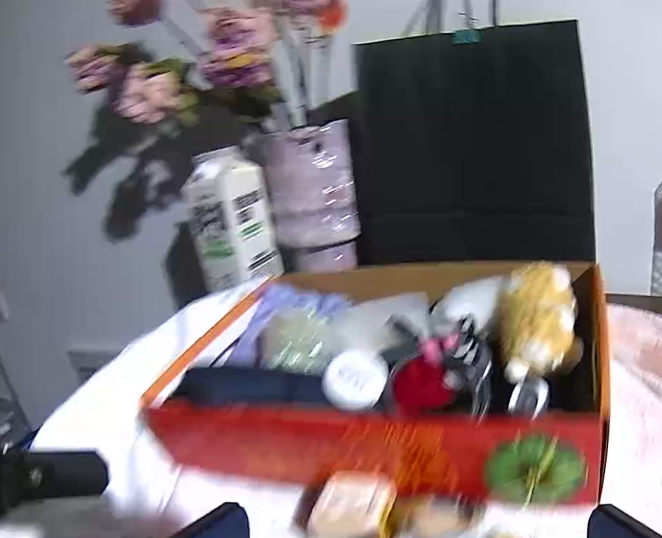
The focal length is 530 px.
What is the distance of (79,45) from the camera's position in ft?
2.891

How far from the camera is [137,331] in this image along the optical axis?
1.072 metres

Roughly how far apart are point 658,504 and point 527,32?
42.2cm

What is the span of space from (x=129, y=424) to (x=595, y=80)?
59.1 cm

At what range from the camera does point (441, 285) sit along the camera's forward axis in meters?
0.463

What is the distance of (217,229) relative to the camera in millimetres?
628

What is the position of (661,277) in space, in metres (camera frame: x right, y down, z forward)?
(0.388, -0.006, 0.542)

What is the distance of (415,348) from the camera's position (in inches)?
14.41

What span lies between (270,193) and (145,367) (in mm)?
270

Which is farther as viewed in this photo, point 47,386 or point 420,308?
point 47,386

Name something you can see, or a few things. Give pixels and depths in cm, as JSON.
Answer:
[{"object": "black paper bag", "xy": [475, 147], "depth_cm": 51.3}, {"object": "milk carton", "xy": [233, 218], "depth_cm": 61.5}, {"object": "yellow plush toy", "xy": [542, 311], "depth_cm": 33.3}, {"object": "white round tin", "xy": [355, 380], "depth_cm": 33.3}]

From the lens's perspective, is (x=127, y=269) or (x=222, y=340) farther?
(x=127, y=269)

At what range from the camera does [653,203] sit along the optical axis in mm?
523

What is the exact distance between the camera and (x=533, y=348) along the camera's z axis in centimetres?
32.7

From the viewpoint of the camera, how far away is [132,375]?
47.1cm

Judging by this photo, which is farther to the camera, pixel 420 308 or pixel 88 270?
pixel 88 270

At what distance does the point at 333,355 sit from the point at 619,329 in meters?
0.241

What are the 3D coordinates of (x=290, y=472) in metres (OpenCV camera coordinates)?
(-0.029, 0.130, 0.325)
